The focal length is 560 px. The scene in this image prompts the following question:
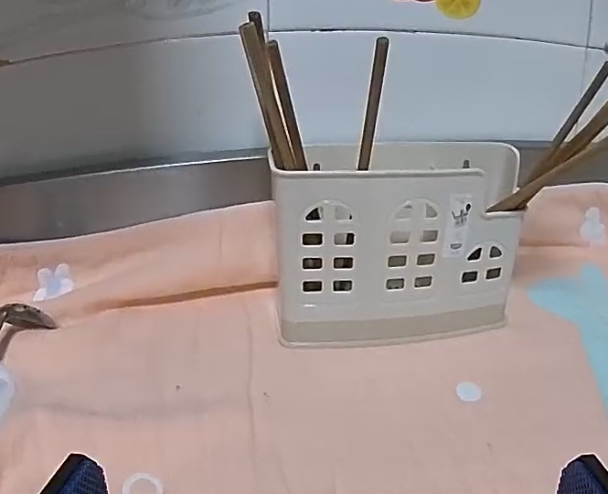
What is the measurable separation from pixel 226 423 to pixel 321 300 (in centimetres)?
11.7

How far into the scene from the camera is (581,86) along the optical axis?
0.54 m

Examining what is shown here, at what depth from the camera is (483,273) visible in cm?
42.6

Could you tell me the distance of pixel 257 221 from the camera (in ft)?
1.63

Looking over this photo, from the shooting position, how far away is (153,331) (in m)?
0.45

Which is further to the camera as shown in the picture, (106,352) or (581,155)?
(106,352)

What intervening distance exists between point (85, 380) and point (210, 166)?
0.21 m

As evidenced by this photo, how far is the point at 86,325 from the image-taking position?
44.7 cm

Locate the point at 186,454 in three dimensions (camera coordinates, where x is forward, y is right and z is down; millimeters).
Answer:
(329, -75, 128)

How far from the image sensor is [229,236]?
0.49m

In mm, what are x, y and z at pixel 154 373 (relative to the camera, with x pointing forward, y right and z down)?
(400, -112, 92)

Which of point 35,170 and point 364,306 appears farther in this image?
point 35,170

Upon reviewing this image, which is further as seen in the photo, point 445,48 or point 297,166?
point 445,48

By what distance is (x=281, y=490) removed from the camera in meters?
0.30

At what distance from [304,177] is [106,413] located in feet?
0.69

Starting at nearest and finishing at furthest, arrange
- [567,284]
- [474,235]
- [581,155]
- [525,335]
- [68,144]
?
[581,155]
[474,235]
[525,335]
[68,144]
[567,284]

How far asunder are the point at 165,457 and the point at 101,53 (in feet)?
1.10

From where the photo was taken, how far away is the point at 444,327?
44.1 cm

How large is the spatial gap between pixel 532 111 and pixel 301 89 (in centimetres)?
24.1

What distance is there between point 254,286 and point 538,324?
0.832ft

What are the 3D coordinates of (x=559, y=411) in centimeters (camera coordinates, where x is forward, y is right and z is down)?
(35.7, 18.1, 11.4)

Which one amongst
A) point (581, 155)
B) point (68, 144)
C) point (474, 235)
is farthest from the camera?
point (68, 144)

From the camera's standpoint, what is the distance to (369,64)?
1.627 ft
